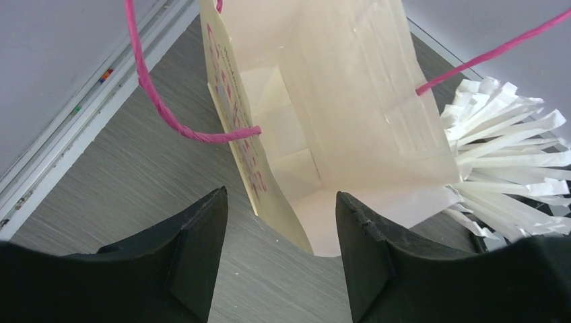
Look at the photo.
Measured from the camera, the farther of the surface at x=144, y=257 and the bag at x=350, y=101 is the bag at x=350, y=101.
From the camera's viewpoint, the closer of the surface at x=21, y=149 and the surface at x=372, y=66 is the surface at x=372, y=66.
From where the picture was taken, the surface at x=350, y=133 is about 29.7 cm away.
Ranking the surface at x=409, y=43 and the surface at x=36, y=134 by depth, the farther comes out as the surface at x=36, y=134.
